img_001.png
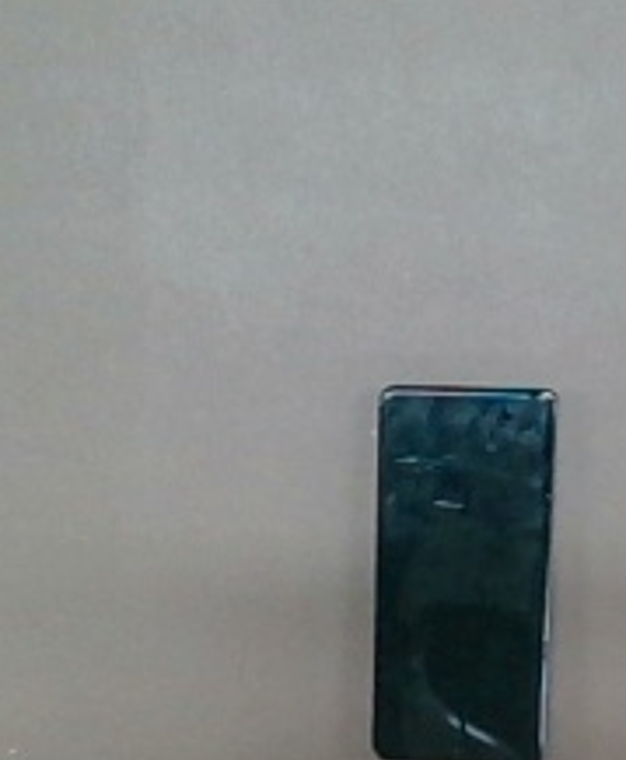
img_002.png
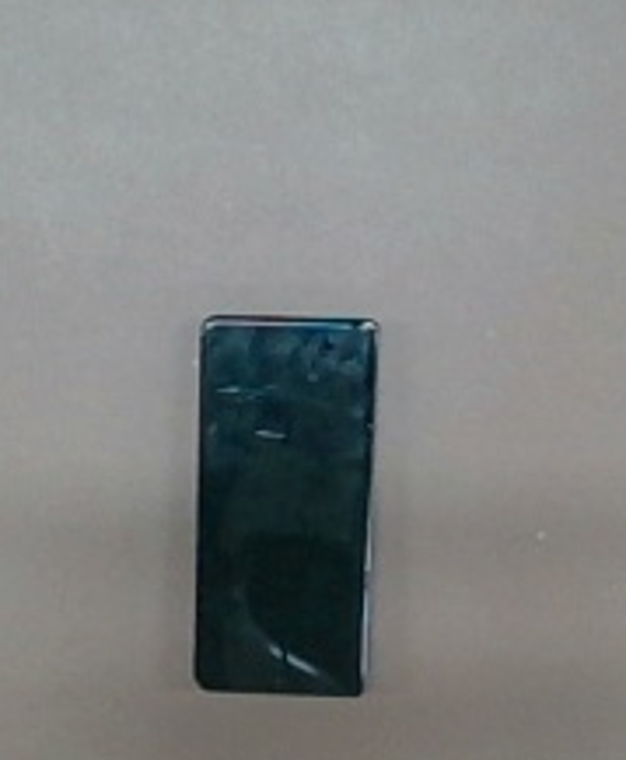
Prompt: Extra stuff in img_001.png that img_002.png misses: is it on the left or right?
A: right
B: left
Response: B: left

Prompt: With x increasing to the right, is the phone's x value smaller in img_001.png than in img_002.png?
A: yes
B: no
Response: B: no

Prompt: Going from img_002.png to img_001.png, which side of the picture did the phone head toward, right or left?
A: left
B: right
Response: B: right

